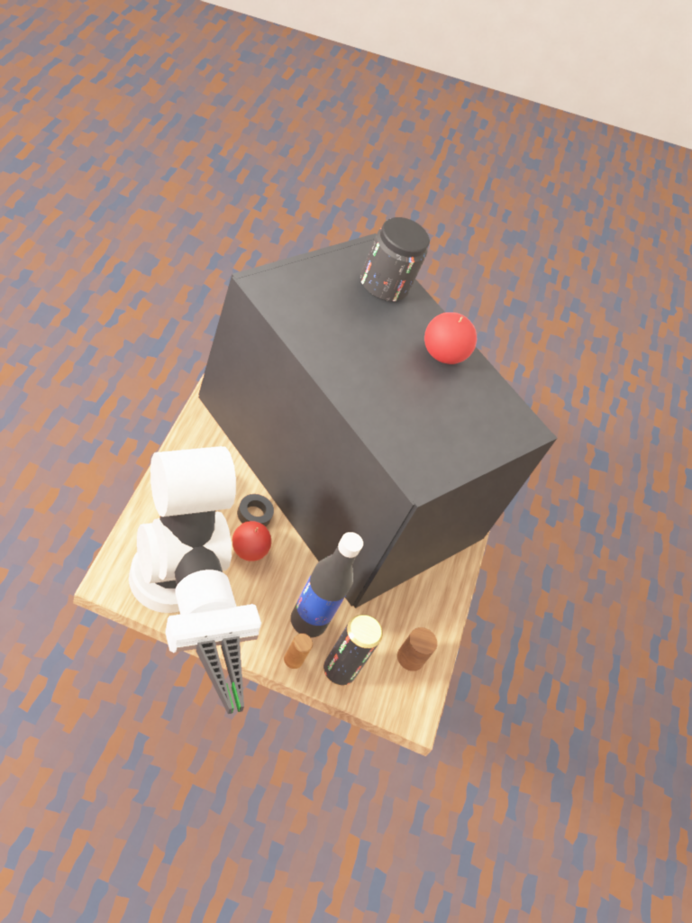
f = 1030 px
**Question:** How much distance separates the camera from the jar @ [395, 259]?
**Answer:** 5.2 feet.

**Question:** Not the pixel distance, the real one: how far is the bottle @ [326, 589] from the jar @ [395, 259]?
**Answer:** 1.7 feet.

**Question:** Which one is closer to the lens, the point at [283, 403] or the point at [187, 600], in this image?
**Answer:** The point at [187, 600].

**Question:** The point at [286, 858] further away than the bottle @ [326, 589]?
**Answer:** Yep.

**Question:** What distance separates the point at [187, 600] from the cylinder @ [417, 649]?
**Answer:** 1.2 feet.

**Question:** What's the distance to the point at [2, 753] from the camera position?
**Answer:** 6.8 feet.

